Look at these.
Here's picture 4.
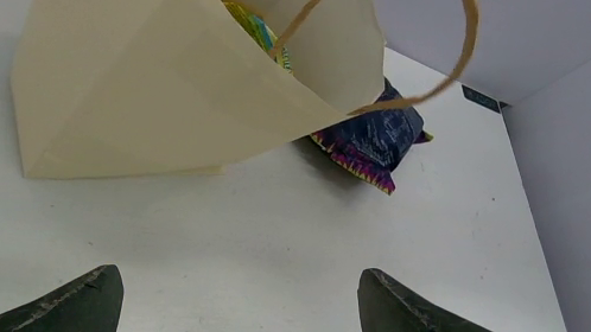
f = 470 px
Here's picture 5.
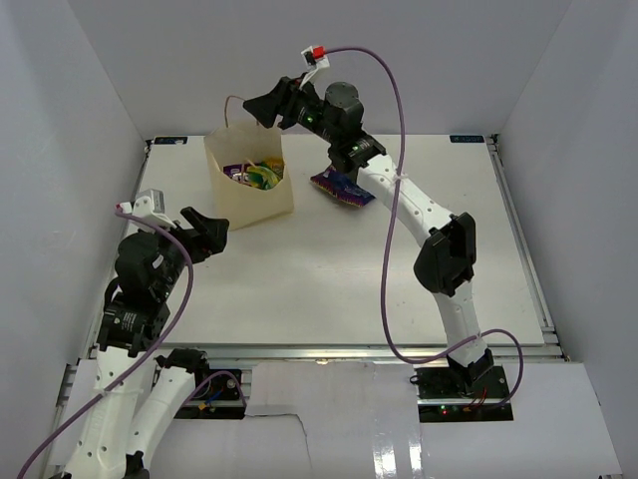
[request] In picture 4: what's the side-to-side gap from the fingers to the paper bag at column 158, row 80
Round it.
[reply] 2 inches left
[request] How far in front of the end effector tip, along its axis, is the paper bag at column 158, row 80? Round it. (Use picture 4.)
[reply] 6 inches
